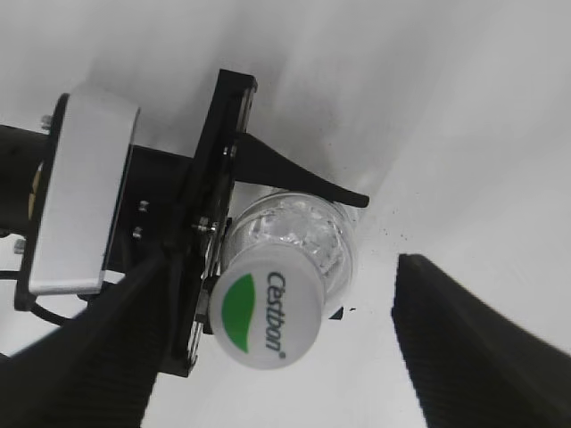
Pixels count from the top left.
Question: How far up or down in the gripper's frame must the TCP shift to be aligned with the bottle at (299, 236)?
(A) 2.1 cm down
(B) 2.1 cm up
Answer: (A) 2.1 cm down

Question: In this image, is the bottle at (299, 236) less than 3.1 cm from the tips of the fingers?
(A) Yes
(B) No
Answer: (B) No

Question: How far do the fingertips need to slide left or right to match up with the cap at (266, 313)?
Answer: 0.5 cm to the left

